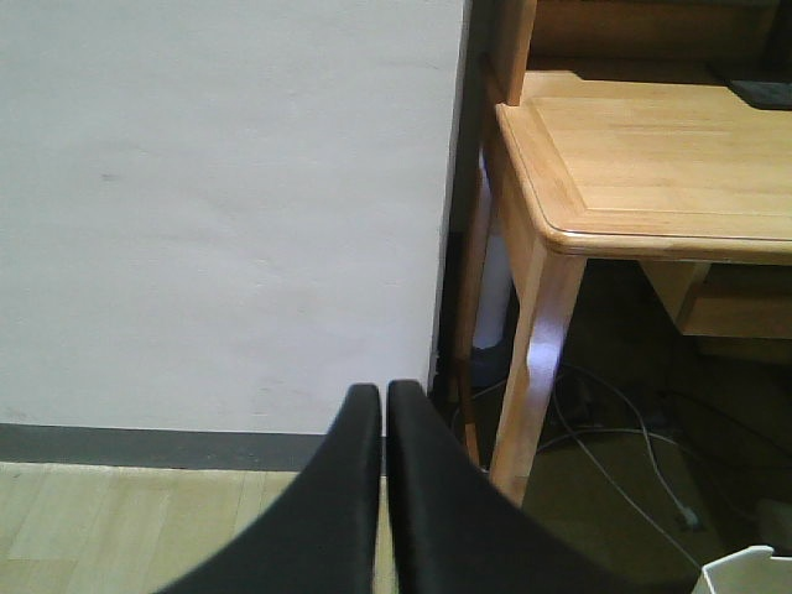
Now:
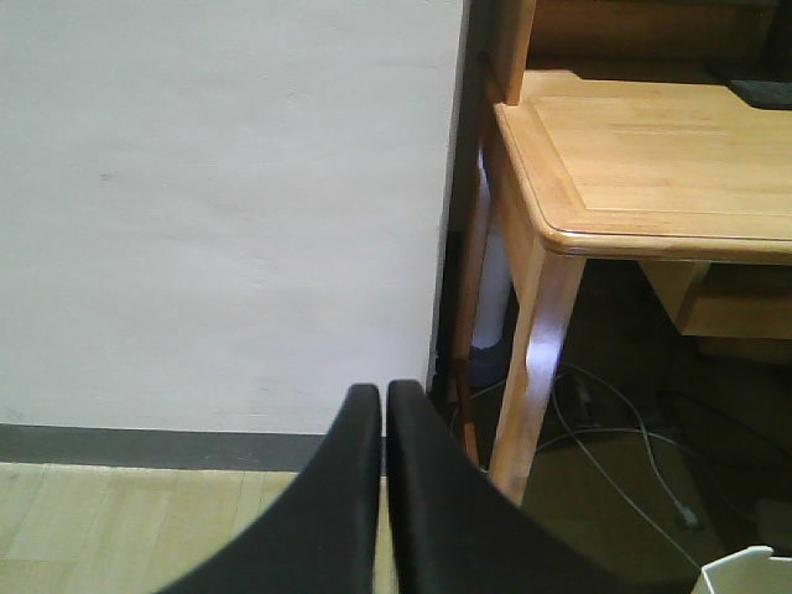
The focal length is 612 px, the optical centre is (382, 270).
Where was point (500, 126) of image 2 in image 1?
[501, 127]
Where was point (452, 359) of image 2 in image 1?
[453, 359]
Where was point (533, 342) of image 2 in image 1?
[534, 342]
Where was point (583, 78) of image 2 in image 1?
[584, 78]
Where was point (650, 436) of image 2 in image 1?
[650, 436]
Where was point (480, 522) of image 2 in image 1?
on the gripper
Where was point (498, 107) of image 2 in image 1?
[499, 107]
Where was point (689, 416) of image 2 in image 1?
[690, 416]
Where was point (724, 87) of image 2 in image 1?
[724, 87]
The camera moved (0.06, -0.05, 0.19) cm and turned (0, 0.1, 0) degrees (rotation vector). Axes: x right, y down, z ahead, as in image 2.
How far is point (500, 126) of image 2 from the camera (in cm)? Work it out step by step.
Match in image 1: (501, 127)
Lens distortion: small
Corrected for the turn = (501, 127) rotated by (0, -0.1, 0) degrees = (500, 127)
Disparity in y = 127 − 126 = 1 px, too small to triangulate
Depth ≈ 74.6 cm
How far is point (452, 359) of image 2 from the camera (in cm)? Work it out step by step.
Match in image 1: (453, 359)
Lens distortion: small
Corrected for the turn = (453, 359) rotated by (0, -0.1, 0) degrees = (452, 359)
Disparity in x = 452 − 452 = 0 px, too small to triangulate
Depth ≈ 133.6 cm
